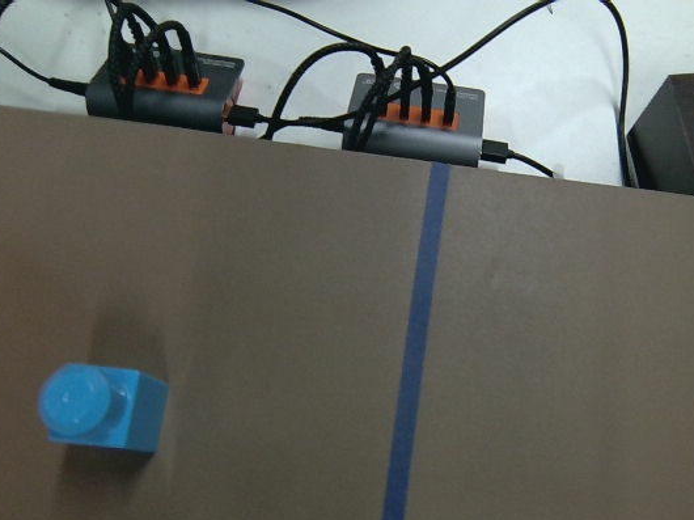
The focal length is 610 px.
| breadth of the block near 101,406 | 30 millimeters. |
